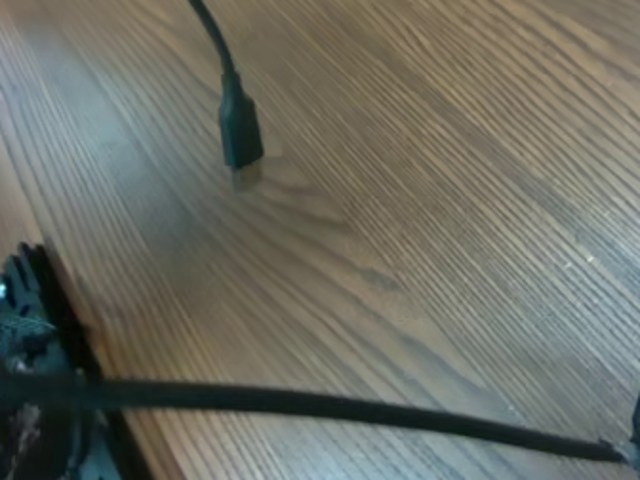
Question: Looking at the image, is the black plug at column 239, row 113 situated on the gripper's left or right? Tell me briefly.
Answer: Pretty sure it's left.

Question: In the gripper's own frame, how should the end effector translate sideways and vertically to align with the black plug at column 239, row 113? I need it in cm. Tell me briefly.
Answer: It's 6.9 centimeters left and 6.9 centimeters down.

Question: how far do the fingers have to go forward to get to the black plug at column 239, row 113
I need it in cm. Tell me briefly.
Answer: Around 32.9 centimeters forward.

